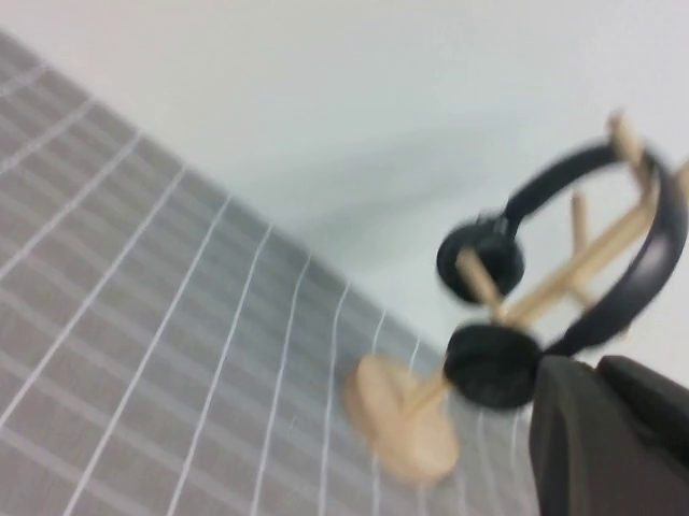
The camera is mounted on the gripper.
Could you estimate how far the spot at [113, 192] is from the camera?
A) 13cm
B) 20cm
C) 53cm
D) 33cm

C

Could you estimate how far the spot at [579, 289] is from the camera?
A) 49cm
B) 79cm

A

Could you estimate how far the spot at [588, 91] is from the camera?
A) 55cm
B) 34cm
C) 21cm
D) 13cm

A

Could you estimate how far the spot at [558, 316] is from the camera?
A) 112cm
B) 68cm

B

